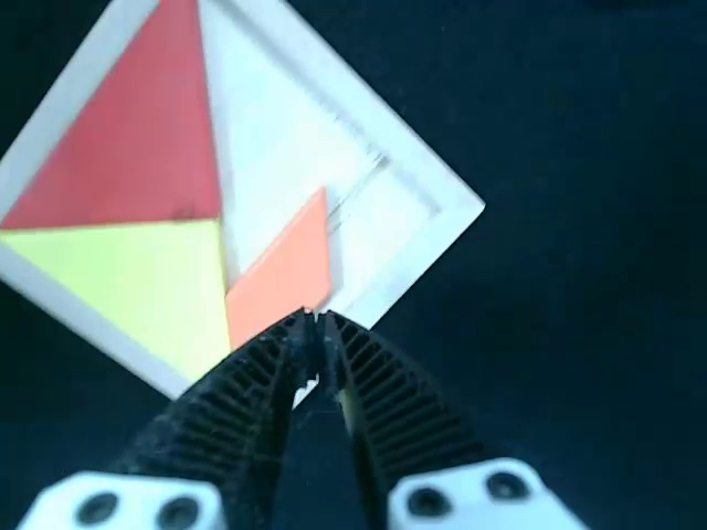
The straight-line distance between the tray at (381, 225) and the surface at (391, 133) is 3.0 centimetres.
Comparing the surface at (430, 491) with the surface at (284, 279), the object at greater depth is the surface at (284, 279).
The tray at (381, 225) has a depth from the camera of 16.7 centimetres.
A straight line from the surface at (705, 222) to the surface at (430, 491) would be 15.8 centimetres long.
